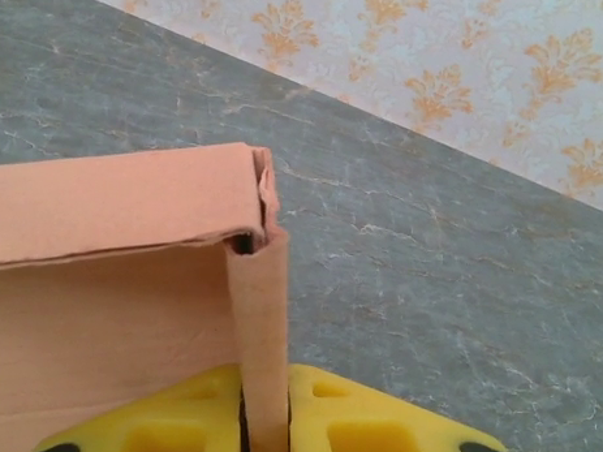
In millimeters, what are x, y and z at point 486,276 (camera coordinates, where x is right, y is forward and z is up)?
(118, 338, -32)

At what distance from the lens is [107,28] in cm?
40.6

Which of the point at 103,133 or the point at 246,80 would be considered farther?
the point at 246,80

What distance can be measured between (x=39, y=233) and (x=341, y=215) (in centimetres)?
27.5

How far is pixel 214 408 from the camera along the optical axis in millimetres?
74

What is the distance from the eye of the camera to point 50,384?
0.370 ft

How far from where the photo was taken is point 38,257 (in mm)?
62

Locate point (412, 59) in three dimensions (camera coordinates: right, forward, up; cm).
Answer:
(9.2, 42.1, 13.8)

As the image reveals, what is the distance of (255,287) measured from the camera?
0.212ft

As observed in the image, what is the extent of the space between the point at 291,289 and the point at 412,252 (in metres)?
0.097

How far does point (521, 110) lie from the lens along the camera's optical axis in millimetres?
427

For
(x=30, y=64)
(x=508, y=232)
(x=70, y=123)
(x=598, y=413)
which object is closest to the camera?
(x=598, y=413)

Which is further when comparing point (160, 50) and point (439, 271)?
point (160, 50)

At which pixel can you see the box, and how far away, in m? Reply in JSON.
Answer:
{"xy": [41, 214], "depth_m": 0.068}

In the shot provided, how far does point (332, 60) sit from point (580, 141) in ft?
0.711

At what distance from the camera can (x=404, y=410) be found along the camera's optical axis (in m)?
0.074

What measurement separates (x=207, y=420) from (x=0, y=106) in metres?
0.301

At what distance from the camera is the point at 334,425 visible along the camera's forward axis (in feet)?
0.231
